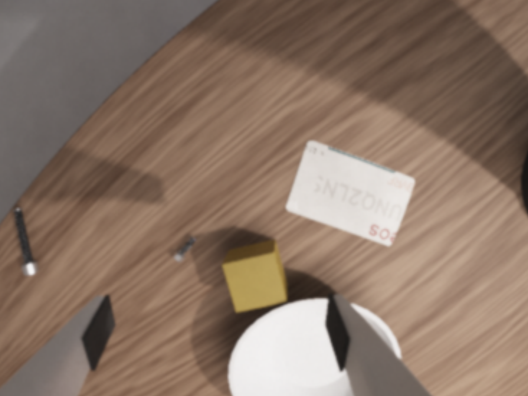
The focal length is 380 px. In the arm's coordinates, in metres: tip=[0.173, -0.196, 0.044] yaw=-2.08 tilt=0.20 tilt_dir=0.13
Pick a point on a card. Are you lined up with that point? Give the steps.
Card: at (350, 193)
Where the gripper would land: (246, 240)
Offset right in the image ~ 0.077 m
Offset up in the image ~ 0.036 m
Image right, in the arm's axes = (cos(yaw), sin(yaw)) = (cos(-2.08), sin(-2.08)) = (-0.487, -0.873)
Image up, in the arm's axes = (-sin(yaw), cos(yaw)) = (0.873, -0.487)
Move = offset right * image right + offset up * image up = 0.077 * (-0.487, -0.873) + 0.036 * (0.873, -0.487) = (-0.006, -0.085) m
New position = tip + move = (0.173, -0.196) + (-0.006, -0.085) = (0.167, -0.281) m
Distance to move = sqrt((-0.006)**2 + (-0.085)**2) = 0.085 m
Lined up (within 0.02 m)? 0.085 >= 0.02, so no
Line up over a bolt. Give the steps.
Bolt: at (184, 249)
Where the gripper would land: (246, 240)
Offset right in the image ~ -0.047 m
Offset up in the image ~ -0.007 m
Image right, in the arm's axes = (cos(yaw), sin(yaw)) = (cos(-2.08), sin(-2.08)) = (-0.487, -0.873)
Image up, in the arm's axes = (-sin(yaw), cos(yaw)) = (0.873, -0.487)
Move = offset right * image right + offset up * image up = -0.047 * (-0.487, -0.873) + (-0.007) * (0.873, -0.487) = (0.017, 0.044) m
New position = tip + move = (0.173, -0.196) + (0.017, 0.044) = (0.190, -0.152) m
Distance to move = sqrt(0.017**2 + 0.044**2) = 0.047 m
Lined up before moving (within 0.02 m)? 0.047 >= 0.02, so no
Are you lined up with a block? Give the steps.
Block: at (255, 275)
Where the gripper would land: (246, 240)
Offset right in the image ~ 0.010 m
Offset up in the image ~ -0.015 m
Image right, in the arm's axes = (cos(yaw), sin(yaw)) = (cos(-2.08), sin(-2.08)) = (-0.487, -0.873)
Image up, in the arm's axes = (-sin(yaw), cos(yaw)) = (0.873, -0.487)
Move = offset right * image right + offset up * image up = 0.010 * (-0.487, -0.873) + (-0.015) * (0.873, -0.487) = (-0.018, -0.001) m
New position = tip + move = (0.173, -0.196) + (-0.018, -0.001) = (0.155, -0.197) m
Distance to move = sqrt((-0.018)**2 + (-0.001)**2) = 0.018 m
Lined up (within 0.02 m)? 0.018 < 0.02, so yes
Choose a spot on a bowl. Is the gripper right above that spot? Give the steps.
Bowl: at (297, 373)
Where the gripper would land: (246, 240)
Offset right in the image ~ 0.042 m
Offset up in the image ~ -0.115 m
Image right, in the arm's axes = (cos(yaw), sin(yaw)) = (cos(-2.08), sin(-2.08)) = (-0.487, -0.873)
Image up, in the arm's axes = (-sin(yaw), cos(yaw)) = (0.873, -0.487)
Move = offset right * image right + offset up * image up = 0.042 * (-0.487, -0.873) + (-0.115) * (0.873, -0.487) = (-0.121, 0.019) m
New position = tip + move = (0.173, -0.196) + (-0.121, 0.019) = (0.052, -0.177) m
Distance to move = sqrt((-0.121)**2 + 0.019**2) = 0.122 m
Lined up (within 0.02 m)? 0.122 >= 0.02, so no
